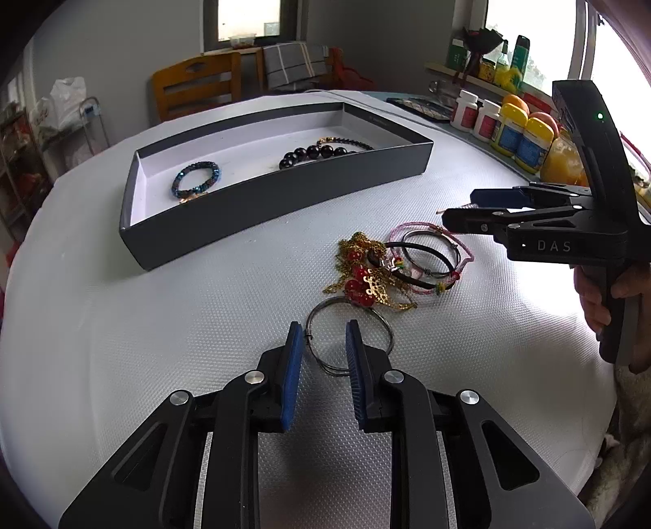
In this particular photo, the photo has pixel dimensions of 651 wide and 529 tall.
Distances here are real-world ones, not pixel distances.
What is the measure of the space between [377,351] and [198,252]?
0.455 ft

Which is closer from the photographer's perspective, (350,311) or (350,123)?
(350,311)

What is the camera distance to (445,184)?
9.72 inches

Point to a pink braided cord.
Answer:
[466,251]

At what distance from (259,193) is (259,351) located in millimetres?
103

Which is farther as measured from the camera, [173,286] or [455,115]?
[455,115]

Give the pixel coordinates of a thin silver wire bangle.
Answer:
[309,333]

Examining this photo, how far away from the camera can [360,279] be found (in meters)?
0.140

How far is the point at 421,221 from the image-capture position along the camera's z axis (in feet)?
0.653

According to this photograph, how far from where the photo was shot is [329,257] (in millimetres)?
167

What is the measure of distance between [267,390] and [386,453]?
2.68 inches

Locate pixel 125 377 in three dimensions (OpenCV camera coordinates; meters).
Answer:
(-0.116, 0.063, 0.100)

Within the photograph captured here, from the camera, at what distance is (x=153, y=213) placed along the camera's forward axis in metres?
0.188

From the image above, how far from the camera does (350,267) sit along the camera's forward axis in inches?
6.17

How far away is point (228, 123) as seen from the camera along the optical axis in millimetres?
251

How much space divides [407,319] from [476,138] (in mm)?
494

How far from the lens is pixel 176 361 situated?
0.113 metres

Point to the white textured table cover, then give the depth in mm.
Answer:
[163, 346], 117 mm

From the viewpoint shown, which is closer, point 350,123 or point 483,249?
point 483,249

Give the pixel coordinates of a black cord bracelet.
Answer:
(423, 269)

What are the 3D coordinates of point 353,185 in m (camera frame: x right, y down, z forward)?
(0.025, -0.074, 0.211)
